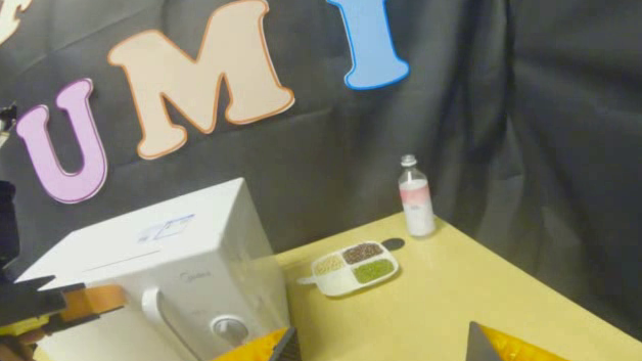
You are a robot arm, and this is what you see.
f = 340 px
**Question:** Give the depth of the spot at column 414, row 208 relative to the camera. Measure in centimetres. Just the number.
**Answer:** 67.7

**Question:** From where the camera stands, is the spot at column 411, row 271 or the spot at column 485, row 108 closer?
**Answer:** spot at column 411, row 271

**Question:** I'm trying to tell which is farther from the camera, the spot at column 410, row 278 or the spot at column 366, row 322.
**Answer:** spot at column 410, row 278

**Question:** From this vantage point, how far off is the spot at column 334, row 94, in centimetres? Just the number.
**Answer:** 74.2

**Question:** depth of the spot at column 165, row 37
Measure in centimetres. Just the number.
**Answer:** 61.3

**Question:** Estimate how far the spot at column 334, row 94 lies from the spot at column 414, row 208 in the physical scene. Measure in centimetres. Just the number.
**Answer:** 34.7

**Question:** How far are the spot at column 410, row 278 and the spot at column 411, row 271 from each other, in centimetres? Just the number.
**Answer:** 2.7

